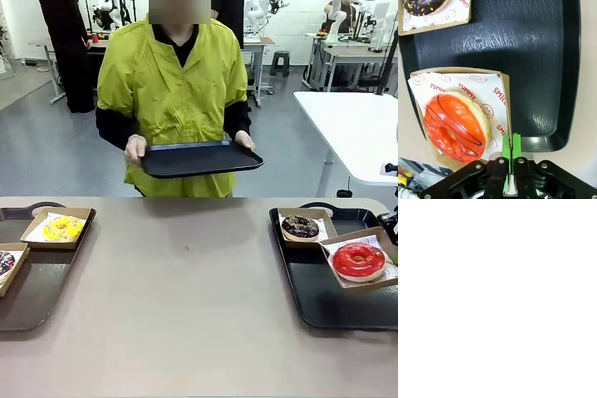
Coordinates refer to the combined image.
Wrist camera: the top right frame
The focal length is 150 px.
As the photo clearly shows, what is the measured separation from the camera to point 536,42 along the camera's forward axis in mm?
205

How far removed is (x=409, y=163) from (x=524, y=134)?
2.239 feet

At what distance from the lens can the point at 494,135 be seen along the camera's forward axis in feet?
0.54

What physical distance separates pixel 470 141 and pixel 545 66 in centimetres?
15.4

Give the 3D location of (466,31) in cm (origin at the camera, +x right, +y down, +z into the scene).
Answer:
(-4.8, -10.4, 21.2)

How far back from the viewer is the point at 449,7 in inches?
7.56

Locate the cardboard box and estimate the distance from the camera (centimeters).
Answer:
[505, 88], 13.9 centimeters

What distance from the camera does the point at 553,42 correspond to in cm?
20.0

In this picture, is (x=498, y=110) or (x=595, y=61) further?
(x=595, y=61)

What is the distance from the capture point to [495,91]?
14.2cm

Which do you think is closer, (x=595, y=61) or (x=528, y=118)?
(x=595, y=61)

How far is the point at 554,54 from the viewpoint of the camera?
0.21 meters

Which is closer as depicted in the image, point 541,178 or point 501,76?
point 541,178

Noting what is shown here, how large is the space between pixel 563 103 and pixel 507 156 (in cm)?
15.9

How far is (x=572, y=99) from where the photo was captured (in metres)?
0.21

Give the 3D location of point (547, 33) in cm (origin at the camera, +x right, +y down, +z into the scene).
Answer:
(7.1, -9.7, 19.6)

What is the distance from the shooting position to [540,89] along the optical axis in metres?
0.23

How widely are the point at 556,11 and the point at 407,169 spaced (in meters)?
0.93
